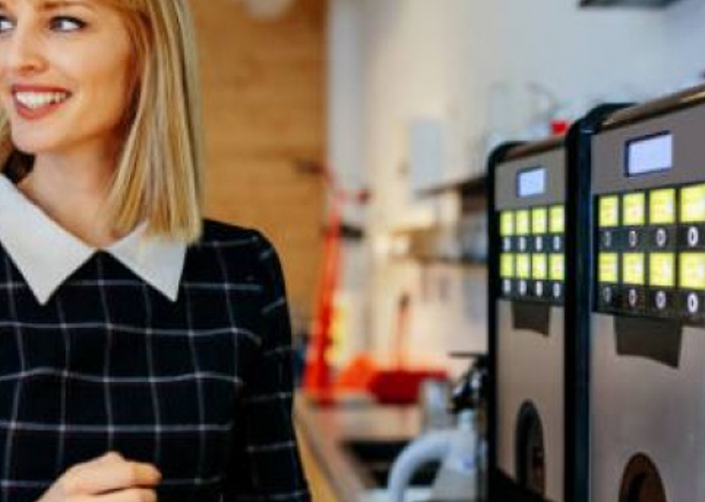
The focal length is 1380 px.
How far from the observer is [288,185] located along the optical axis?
8240 mm

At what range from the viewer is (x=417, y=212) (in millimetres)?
5546

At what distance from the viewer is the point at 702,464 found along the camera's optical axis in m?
0.93

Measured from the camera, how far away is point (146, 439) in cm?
122

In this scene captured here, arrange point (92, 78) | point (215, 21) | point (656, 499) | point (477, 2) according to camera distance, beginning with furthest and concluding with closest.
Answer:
1. point (215, 21)
2. point (477, 2)
3. point (92, 78)
4. point (656, 499)

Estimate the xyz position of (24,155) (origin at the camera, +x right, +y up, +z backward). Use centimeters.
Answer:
(-32, 9, -137)

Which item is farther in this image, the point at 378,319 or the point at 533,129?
the point at 378,319

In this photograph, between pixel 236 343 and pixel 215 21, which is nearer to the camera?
pixel 236 343

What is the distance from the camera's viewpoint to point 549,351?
49.7 inches

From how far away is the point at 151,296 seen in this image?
49.8 inches

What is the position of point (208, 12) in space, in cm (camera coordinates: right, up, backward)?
(-84, 139, -815)

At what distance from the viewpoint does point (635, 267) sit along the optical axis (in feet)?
3.44

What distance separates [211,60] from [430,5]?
3122mm

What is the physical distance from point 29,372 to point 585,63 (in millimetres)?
2055

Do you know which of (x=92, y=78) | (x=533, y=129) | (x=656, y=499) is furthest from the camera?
(x=533, y=129)

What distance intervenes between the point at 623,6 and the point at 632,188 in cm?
141

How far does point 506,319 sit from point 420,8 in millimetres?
4136

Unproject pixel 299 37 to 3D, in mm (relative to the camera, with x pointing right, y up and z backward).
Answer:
(-316, 1259, -8234)

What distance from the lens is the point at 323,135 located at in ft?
27.2

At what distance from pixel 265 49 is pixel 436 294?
3484 millimetres

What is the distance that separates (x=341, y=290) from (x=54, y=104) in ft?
21.9

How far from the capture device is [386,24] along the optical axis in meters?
6.49

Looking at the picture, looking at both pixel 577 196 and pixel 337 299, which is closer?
pixel 577 196
